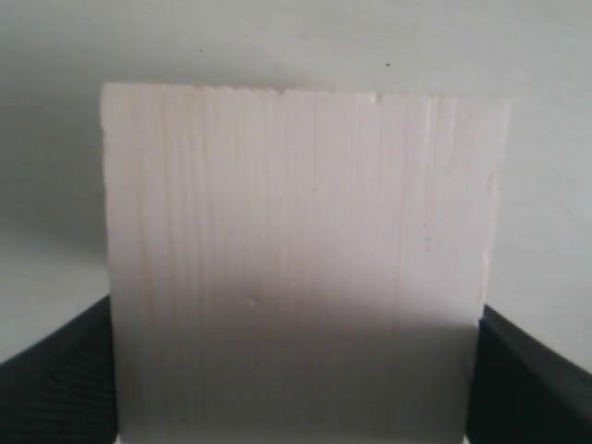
sensor-to-spot at column 245, row 48 distance (millimetres): 180
the spot at column 328, row 358 vs the spot at column 267, row 80 farther: spot at column 267, row 80
depth order the spot at column 536, row 39 vs the spot at column 246, row 160 - farther: spot at column 536, row 39
depth at the spot at column 410, row 86 (millimetres): 184
lens-to-spot at column 416, row 352 distance (millimetres): 88
range the spot at column 246, row 160 to the spot at column 245, row 48 (millimetres): 113
distance the spot at column 416, row 352 to the spot at column 267, row 80 (millimetres): 126
